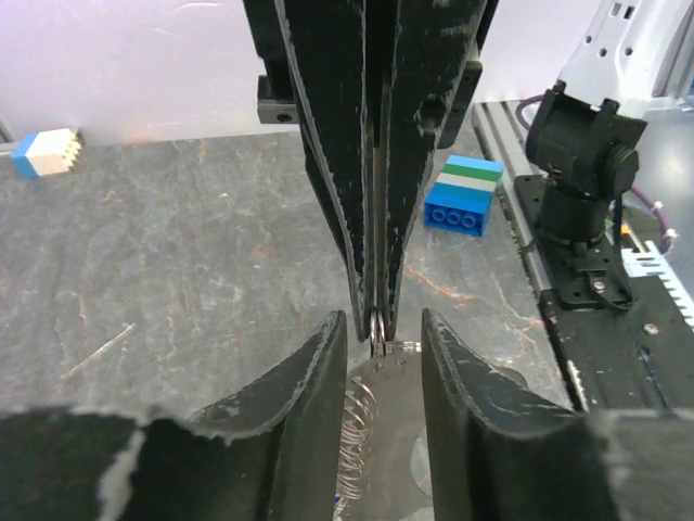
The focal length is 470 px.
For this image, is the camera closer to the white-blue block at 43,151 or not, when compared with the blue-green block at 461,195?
No
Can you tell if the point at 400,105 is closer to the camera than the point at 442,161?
Yes
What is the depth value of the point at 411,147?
The point at 411,147 sits about 13 cm away.
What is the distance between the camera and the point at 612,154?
35 cm.
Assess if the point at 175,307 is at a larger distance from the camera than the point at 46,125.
No
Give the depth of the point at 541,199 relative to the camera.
I'd estimate 50 cm.
